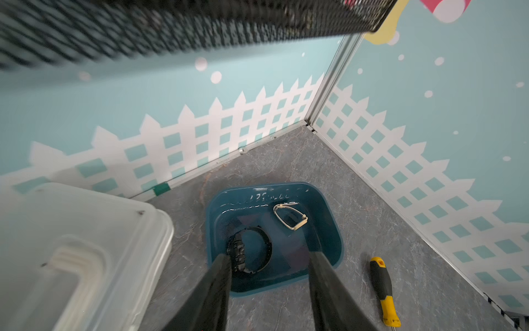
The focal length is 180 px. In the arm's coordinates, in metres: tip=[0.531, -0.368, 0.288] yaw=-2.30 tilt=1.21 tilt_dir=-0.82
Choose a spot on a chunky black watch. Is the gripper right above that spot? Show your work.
Chunky black watch: pixel (239, 249)
Spot straight below the gripper: (226, 313)
Gap right in the image ~ 0.008 m
Gap up in the image ~ 0.080 m
Image right, in the arm's axes = (cos(yaw), sin(yaw)) = (cos(-2.30), sin(-2.30)) = (-0.666, -0.746)
Image up, in the arm's axes = (-sin(yaw), cos(yaw)) = (0.746, -0.666)
Move = gap right * image right + gap up * image up = 0.008 * (-0.666, -0.746) + 0.080 * (0.746, -0.666) = (0.054, -0.059) m
Target = tip + move = (0.531, -0.368) + (0.054, -0.059) = (0.585, -0.427) m
Length of the move = sqrt(0.054**2 + (-0.059)**2) = 0.080 m
Lined up (within 0.02 m)? 0.080 >= 0.02, so no
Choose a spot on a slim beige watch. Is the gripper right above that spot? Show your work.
Slim beige watch: pixel (300, 224)
Spot straight below the gripper: (226, 313)
Gap right in the image ~ 0.129 m
Gap up in the image ~ 0.136 m
Image right, in the arm's axes = (cos(yaw), sin(yaw)) = (cos(-2.30), sin(-2.30)) = (-0.666, -0.746)
Image up, in the arm's axes = (-sin(yaw), cos(yaw)) = (0.746, -0.666)
Move = gap right * image right + gap up * image up = 0.129 * (-0.666, -0.746) + 0.136 * (0.746, -0.666) = (0.016, -0.187) m
Target = tip + move = (0.531, -0.368) + (0.016, -0.187) = (0.547, -0.555) m
Length of the move = sqrt(0.016**2 + (-0.187)**2) = 0.188 m
Lined up (within 0.02 m)? 0.188 >= 0.02, so no
